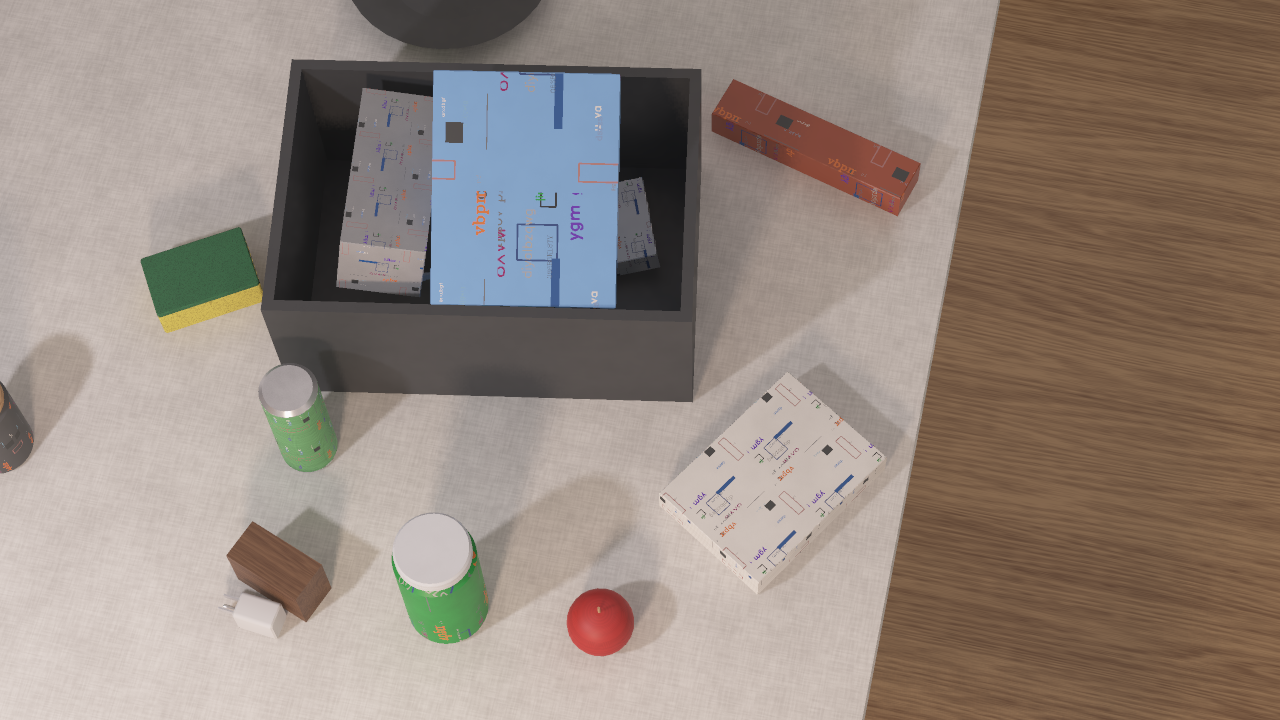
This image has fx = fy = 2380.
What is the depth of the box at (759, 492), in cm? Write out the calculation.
Actual size ≈ 17.6 cm
Edges: (705, 547), (838, 415)
Size in pixels = √((838 - 705)² + (547 - 415)²) = 187 px
Distance from the camera = focal length × actual size / size in pixels = 2380 × 17.6 / 187 = 224.0 cm
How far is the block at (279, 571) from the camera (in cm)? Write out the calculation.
Actual size ≈ 9.2 cm
Edges: (235, 543), (322, 598)
Size in pixels = √((322 - 235)² + (598 - 543)²) = 103 px
Distance from the camera = focal length × actual size / size in pixels = 2380 × 9.2 / 103 = 212.6 cm
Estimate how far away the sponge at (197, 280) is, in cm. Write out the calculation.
Actual size ≈ 10.1 cm
Edges: (151, 296), (253, 263)
Size in pixels = √((253 - 151)² + (296 - 263)²) = 107 px
Distance from the camera = focal length × actual size / size in pixels = 2380 × 10.1 / 107 = 224.7 cm
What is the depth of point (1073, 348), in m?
2.919
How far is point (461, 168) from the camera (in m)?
2.085
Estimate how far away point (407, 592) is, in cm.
203.5
